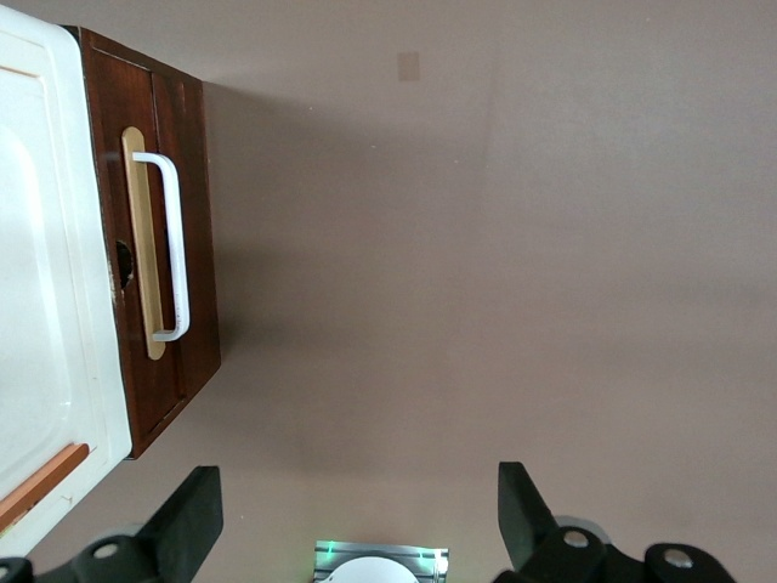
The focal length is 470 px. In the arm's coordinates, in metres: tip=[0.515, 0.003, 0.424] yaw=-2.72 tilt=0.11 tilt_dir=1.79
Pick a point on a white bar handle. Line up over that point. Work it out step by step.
White bar handle: pixel (160, 160)
Going straight down, the gripper lands at: (387, 247)
Error right in the image: about -0.186 m
Error up in the image: about 0.102 m
Image right, in the arm's axes = (cos(yaw), sin(yaw)) = (cos(-2.72), sin(-2.72)) = (-0.912, -0.409)
Image up, in the arm's axes = (-sin(yaw), cos(yaw)) = (0.409, -0.912)
Move = error right * image right + error up * image up = -0.186 * (-0.912, -0.409) + 0.102 * (0.409, -0.912) = (0.211, -0.017) m
Target = tip + move = (0.515, 0.003) + (0.211, -0.017) = (0.726, -0.014) m
Distance to move = sqrt(0.211^2 + (-0.017)^2) = 0.212 m
Already lined up (within 0.02 m)? 0.212 >= 0.02, so no
